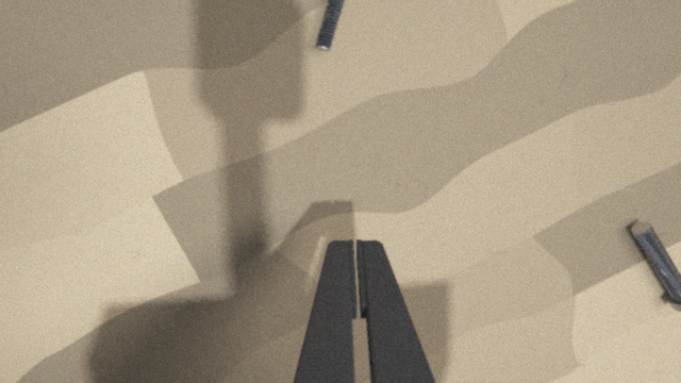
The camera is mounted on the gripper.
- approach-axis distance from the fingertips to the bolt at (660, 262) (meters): 0.039
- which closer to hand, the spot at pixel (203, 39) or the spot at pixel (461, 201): spot at pixel (461, 201)
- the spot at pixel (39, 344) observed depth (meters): 0.169
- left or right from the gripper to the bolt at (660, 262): right
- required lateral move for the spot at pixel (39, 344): left
